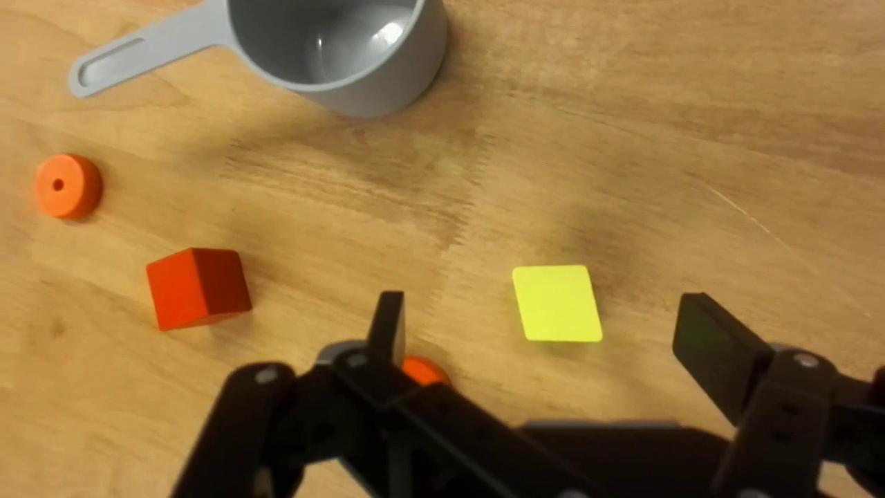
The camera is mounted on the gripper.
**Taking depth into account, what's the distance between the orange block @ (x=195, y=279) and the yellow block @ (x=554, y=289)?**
15.9 centimeters

